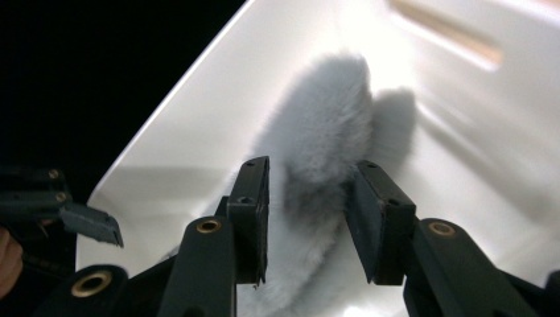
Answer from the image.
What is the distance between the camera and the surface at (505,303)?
0.047m
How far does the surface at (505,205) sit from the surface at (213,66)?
0.196m
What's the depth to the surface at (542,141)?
0.146m
